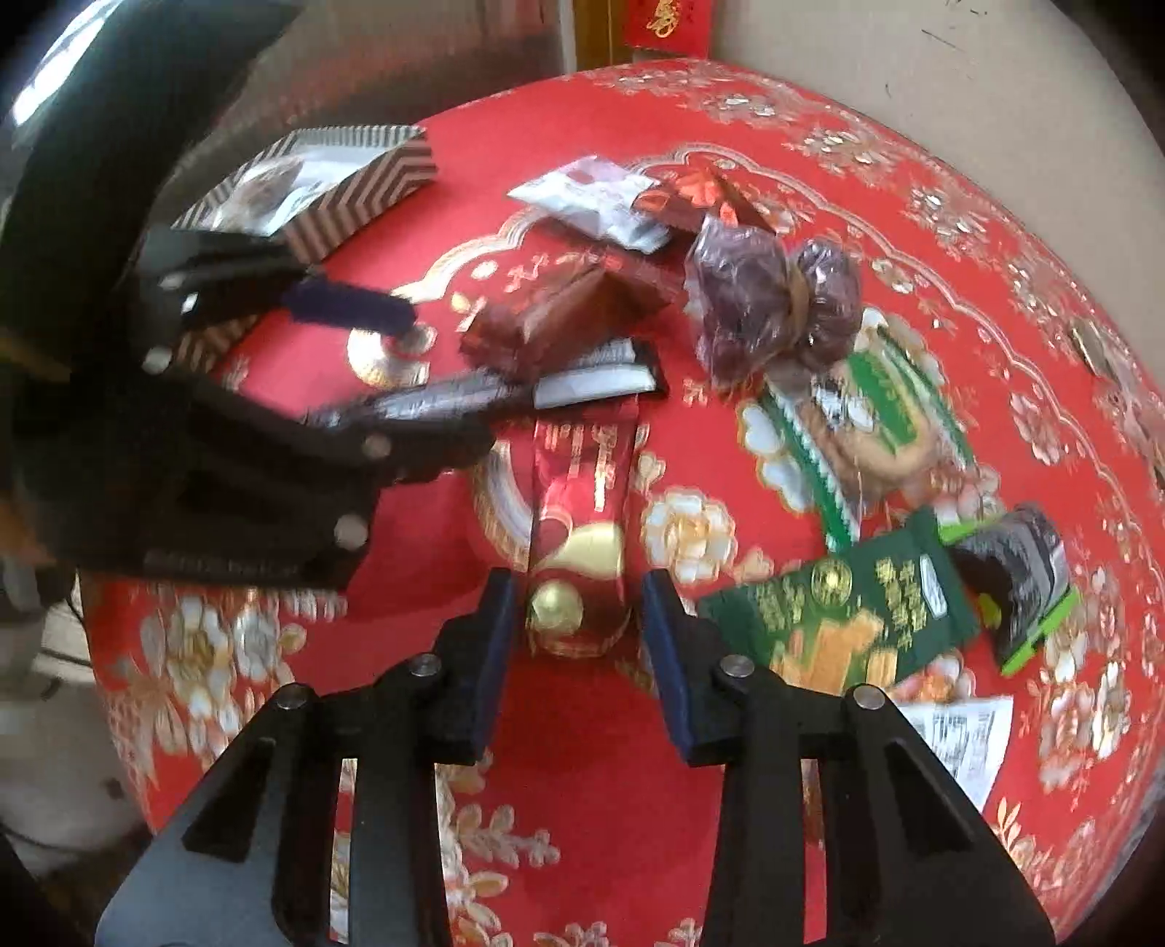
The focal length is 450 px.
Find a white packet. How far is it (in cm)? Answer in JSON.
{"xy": [592, 192], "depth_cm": 17.6}
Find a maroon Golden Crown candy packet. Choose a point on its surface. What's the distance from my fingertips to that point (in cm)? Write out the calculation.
Where the fingertips would meet: pixel (580, 599), depth ~ 12.9 cm
Maroon Golden Crown candy packet: pixel (576, 583), depth ~ 11.8 cm
Forward = object depth - fingertip depth = 11.8 - 12.9 = -1.1 cm
Right of the fingertips ~ -0.1 cm
Down from the fingertips ~ -0.8 cm
Straight-line distance = sqrt(forward**2 + right**2 + down**2) = sqrt((-1.1)**2 + (-0.1)**2 + (-0.8)**2) = 1.4 cm
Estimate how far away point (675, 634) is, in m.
0.086
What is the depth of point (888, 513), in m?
0.131
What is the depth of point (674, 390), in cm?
15.5
